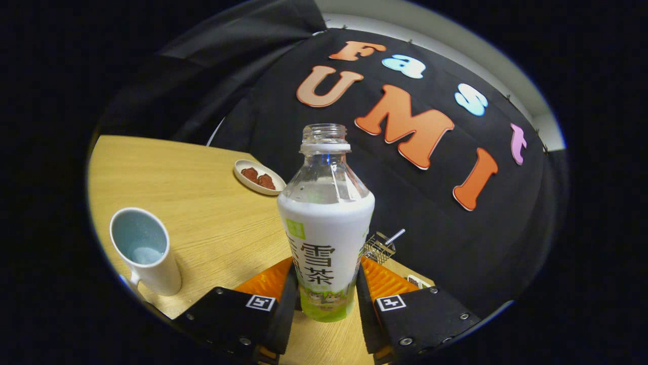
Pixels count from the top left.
Compute the depth of point (x=233, y=112) in camera coordinates. -> I'd say 75.5 cm.
Camera-to-point (x=228, y=255) range? -> 19.9 cm.
How far is the wooden table located at (x=212, y=218) from where the picture was taken? -> 24.9 cm.
how far away is point (x=324, y=302) from the camera in this shot -> It's 10.7 cm away.
Tell me how far into the scene point (x=329, y=250) sits, measured from the camera. -> The depth is 8.5 cm.
Find the depth of point (x=454, y=123). -> Roughly 44.7 cm.
Where along the depth axis is point (x=238, y=171), counting from the camera? -> I'd say 40.5 cm.
